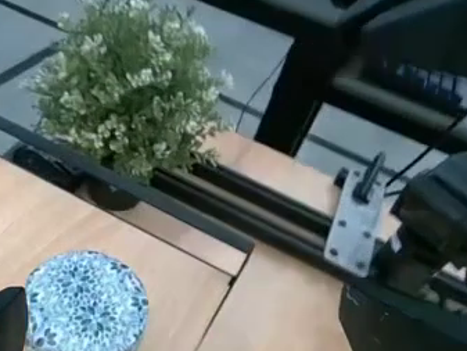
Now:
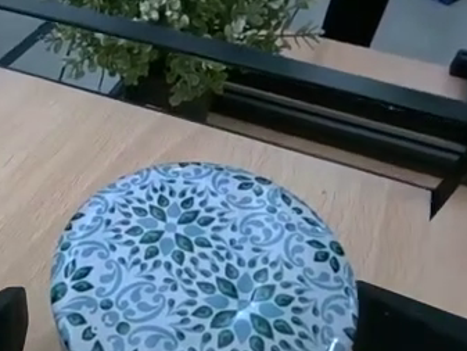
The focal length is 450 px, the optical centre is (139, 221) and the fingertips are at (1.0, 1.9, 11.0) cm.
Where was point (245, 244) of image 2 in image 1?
[105, 294]
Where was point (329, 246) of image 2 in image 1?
[141, 300]
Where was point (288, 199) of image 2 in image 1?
[131, 277]
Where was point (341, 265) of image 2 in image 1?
[143, 309]
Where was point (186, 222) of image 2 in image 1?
[83, 280]
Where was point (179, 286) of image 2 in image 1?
[72, 306]
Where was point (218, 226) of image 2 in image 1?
[95, 284]
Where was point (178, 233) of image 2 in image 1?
[78, 284]
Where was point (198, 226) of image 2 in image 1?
[87, 283]
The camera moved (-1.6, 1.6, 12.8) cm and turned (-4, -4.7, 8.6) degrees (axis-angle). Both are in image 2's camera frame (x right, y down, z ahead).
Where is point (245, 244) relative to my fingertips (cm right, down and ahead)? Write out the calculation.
Same point in image 1: (105, 294)
Lens distortion: small
Without the rotation = (105, 294) rotated by (4, 4.7, -8.6) degrees = (151, 264)
Parallax in x = 151 - 245 = -94 px
Pixels from centre = 151 - 139 = 12 px
Depth = (focal length * move right - pixels from centre * move ahead) / parallax = (450 * (-1.6) - 12 * 12.8) / (-94) = (-720 - 153.6) / (-94) = -873.6 / (-94) = 9.3 cm
Right of the camera = (x - centre x) * depth / focal length = (245 - 139) * 9.3 / 450 = 2.2 cm
Down from the camera = (y - centre y) * depth / focal length = (244 - 221) * 9.3 / 450 = 0.5 cm
From the fingertips = (right, down, depth) - fingertips = (2.2, 0.5, 9.3) - (1.0, 1.9, 11.0) = (1.2, -1.4, -1.7) cm
Between the fingers? no
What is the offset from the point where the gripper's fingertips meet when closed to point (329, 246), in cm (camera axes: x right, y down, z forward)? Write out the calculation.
Same point in image 1: (141, 300)
Lens distortion: small
Without the rotation = (141, 300) rotated by (4, 4.7, -8.6) degrees = (187, 264)
Parallax in x = 187 - 329 = -142 px
Pixels from centre = 187 - 139 = 48 px
Depth = (focal length * move right - pixels from centre * move ahead) / parallax = (450 * (-1.6) - 48 * 12.8) / (-142) = (-720 - 614.4) / (-142) = -1334.4 / (-142) = 9.4 cm
Right of the camera = (x - centre x) * depth / focal length = (329 - 139) * 9.4 / 450 = 4.0 cm
Down from the camera = (y - centre y) * depth / focal length = (246 - 221) * 9.4 / 450 = 0.5 cm
From the fingertips = (right, down, depth) - fingertips = (4.0, 0.5, 9.4) - (1.0, 1.9, 11.0) = (3.0, -1.4, -1.6) cm
Between the fingers? no
